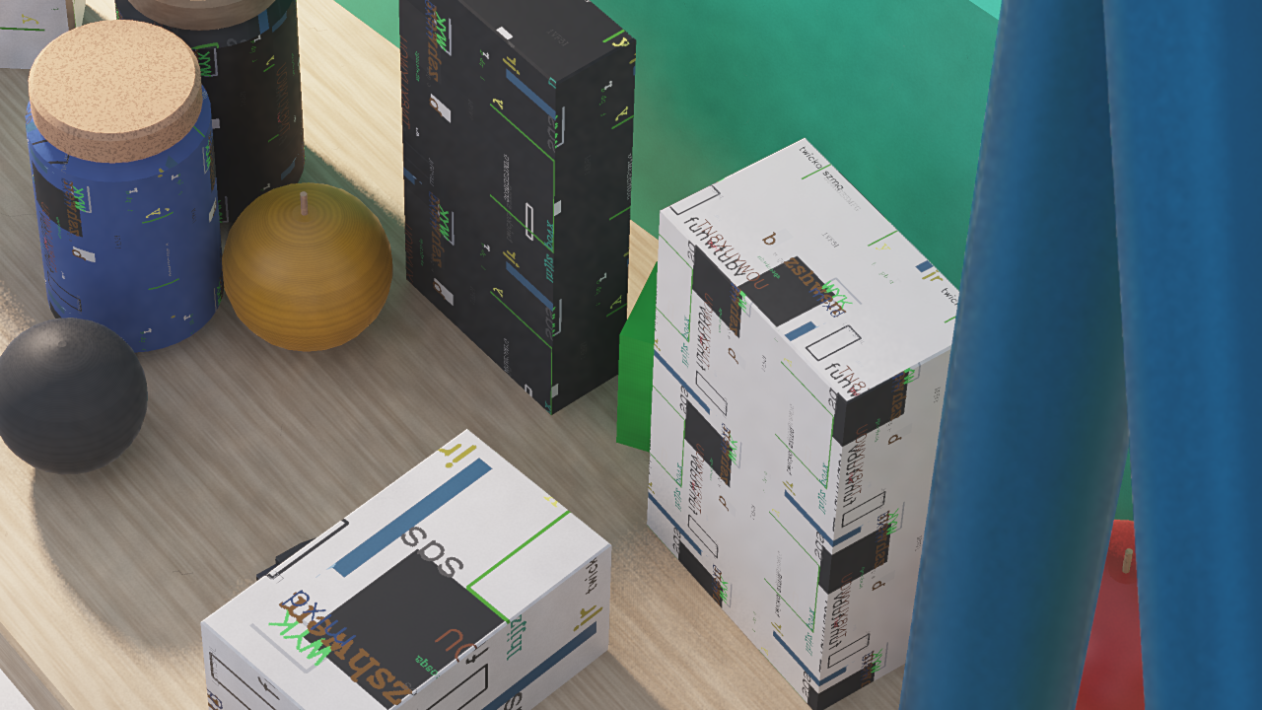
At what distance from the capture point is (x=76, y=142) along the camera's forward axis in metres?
1.43

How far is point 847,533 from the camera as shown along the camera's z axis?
134.3 cm

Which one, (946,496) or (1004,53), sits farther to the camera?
(946,496)

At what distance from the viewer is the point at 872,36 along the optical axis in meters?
1.39

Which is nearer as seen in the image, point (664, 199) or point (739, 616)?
point (739, 616)

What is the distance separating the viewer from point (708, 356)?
1.36 m

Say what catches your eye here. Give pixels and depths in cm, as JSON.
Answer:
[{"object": "jar", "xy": [125, 181], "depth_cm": 144.0}]

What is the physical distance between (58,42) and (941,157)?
321mm

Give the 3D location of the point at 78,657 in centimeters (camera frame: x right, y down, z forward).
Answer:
(-19.4, 10.6, 142.3)

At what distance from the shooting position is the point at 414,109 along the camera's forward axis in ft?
4.81

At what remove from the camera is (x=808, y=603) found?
1378mm

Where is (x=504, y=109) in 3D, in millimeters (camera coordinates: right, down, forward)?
(-44, -85, 1410)

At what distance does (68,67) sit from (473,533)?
22.9 centimetres

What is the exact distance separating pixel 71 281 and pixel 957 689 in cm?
54.8

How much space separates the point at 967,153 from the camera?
1382 millimetres

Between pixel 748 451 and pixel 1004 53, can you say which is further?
pixel 748 451

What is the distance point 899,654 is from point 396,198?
11.42 inches

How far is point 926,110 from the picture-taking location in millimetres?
1386
